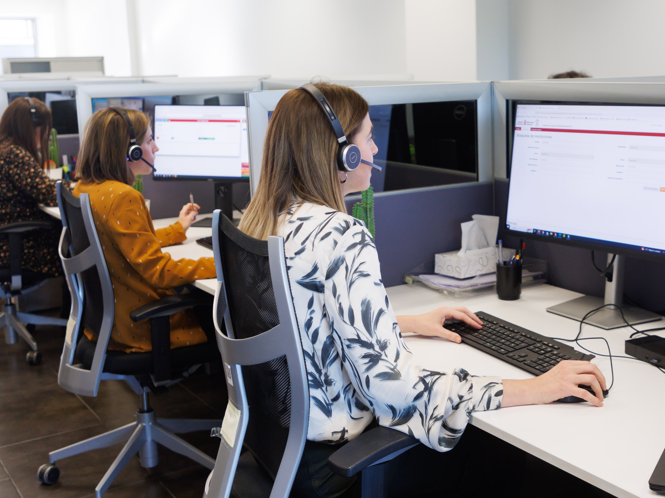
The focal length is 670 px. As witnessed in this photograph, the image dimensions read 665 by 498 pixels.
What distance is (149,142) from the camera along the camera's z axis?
2.36m

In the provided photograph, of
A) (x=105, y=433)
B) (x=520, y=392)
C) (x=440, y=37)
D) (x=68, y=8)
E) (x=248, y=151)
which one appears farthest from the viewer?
(x=68, y=8)

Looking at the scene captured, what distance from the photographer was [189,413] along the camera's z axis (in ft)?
8.62

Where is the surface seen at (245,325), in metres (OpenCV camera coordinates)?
(-0.15, 0.13, 1.16)

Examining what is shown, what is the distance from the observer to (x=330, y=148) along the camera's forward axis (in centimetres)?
121

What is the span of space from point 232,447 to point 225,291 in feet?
0.91

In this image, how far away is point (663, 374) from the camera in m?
1.23

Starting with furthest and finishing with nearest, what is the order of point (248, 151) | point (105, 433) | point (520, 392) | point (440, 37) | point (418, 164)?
1. point (440, 37)
2. point (418, 164)
3. point (105, 433)
4. point (248, 151)
5. point (520, 392)

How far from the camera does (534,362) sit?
1277mm

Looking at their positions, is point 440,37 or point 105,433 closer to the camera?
point 105,433

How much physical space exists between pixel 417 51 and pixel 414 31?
122 mm

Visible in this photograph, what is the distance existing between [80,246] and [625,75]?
2825mm

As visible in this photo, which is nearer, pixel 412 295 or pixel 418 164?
pixel 412 295

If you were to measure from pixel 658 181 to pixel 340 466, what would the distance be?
92 cm

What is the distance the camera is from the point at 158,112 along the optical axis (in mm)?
2774

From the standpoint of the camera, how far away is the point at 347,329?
3.52 feet

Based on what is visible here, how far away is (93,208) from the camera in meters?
1.91

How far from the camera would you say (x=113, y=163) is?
2044mm

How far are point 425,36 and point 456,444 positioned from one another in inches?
136

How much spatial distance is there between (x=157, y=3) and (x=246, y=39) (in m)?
2.52

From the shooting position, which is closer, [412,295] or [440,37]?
[412,295]

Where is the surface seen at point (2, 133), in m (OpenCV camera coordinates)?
(-1.55, -0.54, 3.17)

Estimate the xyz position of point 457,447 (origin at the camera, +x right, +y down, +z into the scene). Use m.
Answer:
(0.24, 0.38, 1.26)
